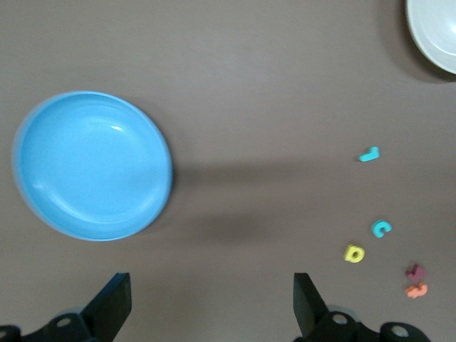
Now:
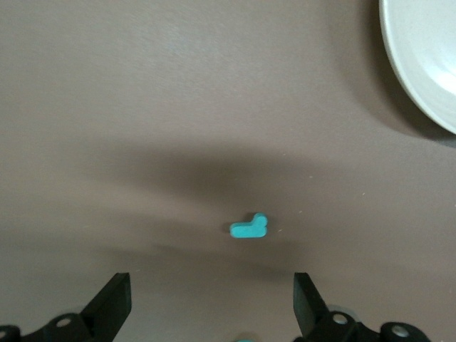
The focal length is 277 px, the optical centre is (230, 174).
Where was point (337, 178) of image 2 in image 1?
[408, 116]
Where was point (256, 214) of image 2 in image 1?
[371, 147]
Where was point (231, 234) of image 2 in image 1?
[361, 160]
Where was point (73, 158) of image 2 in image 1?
[276, 143]
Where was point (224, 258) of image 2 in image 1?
[359, 175]
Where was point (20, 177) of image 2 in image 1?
[253, 160]
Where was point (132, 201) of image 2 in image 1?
[307, 157]
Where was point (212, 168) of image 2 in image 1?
[343, 129]
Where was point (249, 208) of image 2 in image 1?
[366, 145]
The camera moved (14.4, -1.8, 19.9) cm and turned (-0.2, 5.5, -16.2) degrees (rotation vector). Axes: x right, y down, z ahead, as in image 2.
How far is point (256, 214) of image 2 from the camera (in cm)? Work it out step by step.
In image 1: (371, 147)
Lens distortion: small
Corrected for the turn = (371, 147) rotated by (0.2, -5.5, 16.2) degrees = (341, 182)
Disparity in x = 341 − 256 = 85 px
Pixels from centre = 341 − 230 = 111 px
Depth = (focal length × move right − pixels from centre × move ahead) / disparity = (277 × 14.4 − 111 × 19.9) / 85 = (3988.8 − 2208.9) / 85 = 1779.9 / 85 = 20.9 cm
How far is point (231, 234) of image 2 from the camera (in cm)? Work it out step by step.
In image 1: (361, 160)
Lens distortion: small
Corrected for the turn = (361, 160) rotated by (0.2, -5.5, 16.2) degrees = (329, 192)
Disparity in x = 329 − 231 = 98 px
Pixels from centre = 329 − 230 = 99 px
Depth = (focal length × move right − pixels from centre × move ahead) / disparity = (277 × 14.4 − 99 × 19.9) / 98 = (3988.8 − 1970.1) / 98 = 2018.7 / 98 = 20.6 cm
